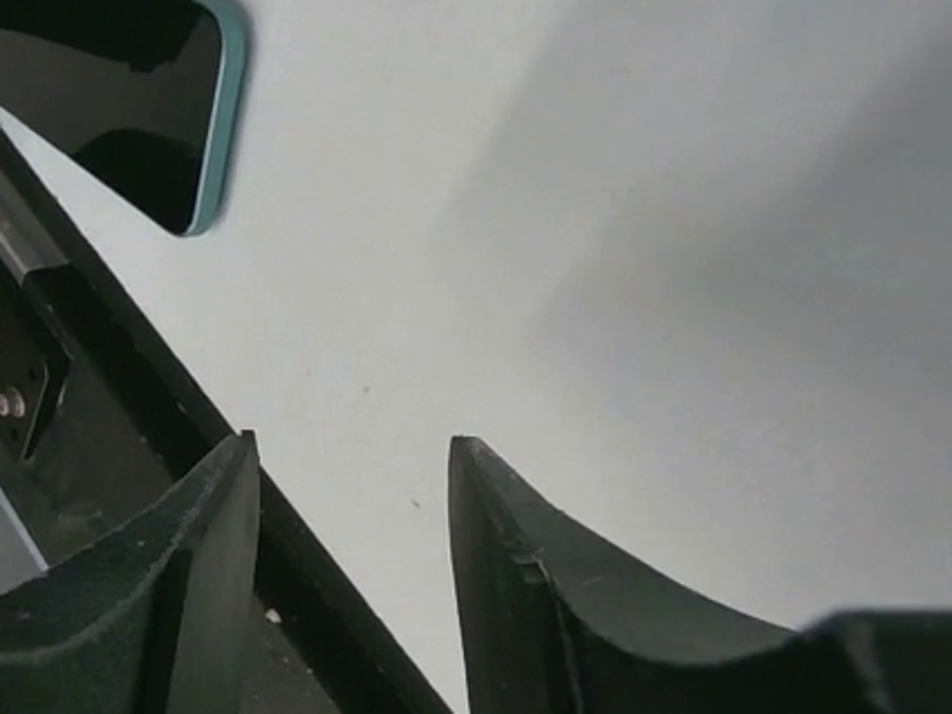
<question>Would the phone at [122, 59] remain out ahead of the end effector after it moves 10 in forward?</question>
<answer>no</answer>
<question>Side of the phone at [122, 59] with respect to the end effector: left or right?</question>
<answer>Should be left.</answer>
